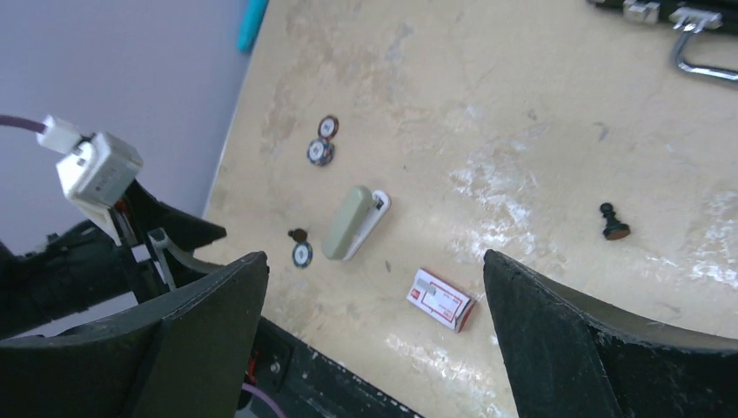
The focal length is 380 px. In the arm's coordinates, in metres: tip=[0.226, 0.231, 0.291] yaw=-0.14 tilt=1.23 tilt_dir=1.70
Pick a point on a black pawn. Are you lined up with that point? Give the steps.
Black pawn: pixel (616, 231)
Spot straight below the gripper: (542, 317)
Offset right in the picture ≈ 0.076 m
Offset up in the picture ≈ 0.067 m
Picture right, in the arm's axes = (cos(yaw), sin(yaw)) = (cos(-0.14), sin(-0.14)) = (0.990, -0.140)
Picture up, in the arm's axes = (-sin(yaw), cos(yaw)) = (0.140, 0.990)
Move = offset right × picture right + offset up × picture up = 0.076 × (0.990, -0.140) + 0.067 × (0.140, 0.990) = (0.085, 0.056) m
Target = tip + move = (0.226, 0.231) + (0.085, 0.056) = (0.311, 0.287) m
Length of the move = √(0.085² + 0.056²) = 0.102 m
Lined up (within 0.02 m)? 0.102 ≥ 0.02, so no
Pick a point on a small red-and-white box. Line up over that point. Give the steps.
Small red-and-white box: pixel (444, 302)
Spot straight below the gripper: (542, 317)
Offset right in the picture ≈ -0.093 m
Offset up in the picture ≈ 0.018 m
Picture right, in the arm's axes = (cos(yaw), sin(yaw)) = (cos(-0.14), sin(-0.14)) = (0.990, -0.140)
Picture up, in the arm's axes = (-sin(yaw), cos(yaw)) = (0.140, 0.990)
Move = offset right × picture right + offset up × picture up = -0.093 × (0.990, -0.140) + 0.018 × (0.140, 0.990) = (-0.090, 0.031) m
Target = tip + move = (0.226, 0.231) + (-0.090, 0.031) = (0.136, 0.262) m
Length of the move = √((-0.090)² + 0.031²) = 0.095 m
Lined up before the move (within 0.02 m)? 0.095 ≥ 0.02, so no
